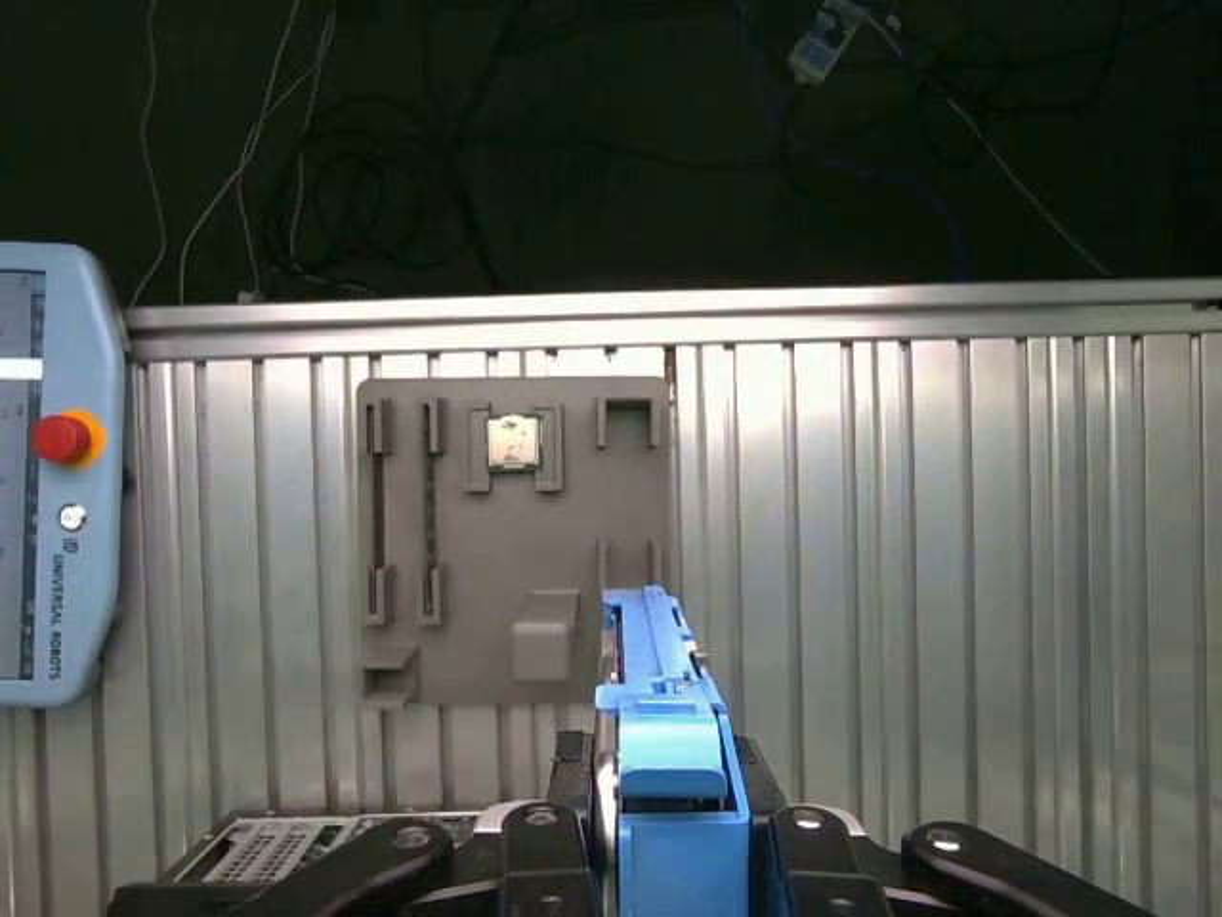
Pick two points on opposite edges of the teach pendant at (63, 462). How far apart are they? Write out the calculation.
Actual span ≈ 29.2 cm
Edge pixels: (63, 245), (63, 703)
Apparent span = 703 - 245 = 458 px
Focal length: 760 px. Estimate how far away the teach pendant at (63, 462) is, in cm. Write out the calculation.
Depth = focal length · actual span / apparent span = 760 · 29.2 / 458 = 48.5 cm
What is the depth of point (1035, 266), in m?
1.350
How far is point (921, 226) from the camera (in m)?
1.343
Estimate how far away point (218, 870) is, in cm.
43.8
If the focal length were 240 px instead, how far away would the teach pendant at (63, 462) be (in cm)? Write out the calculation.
Depth = focal length · actual span / apparent span = 240 · 29.2 / 458 = 15.3 cm
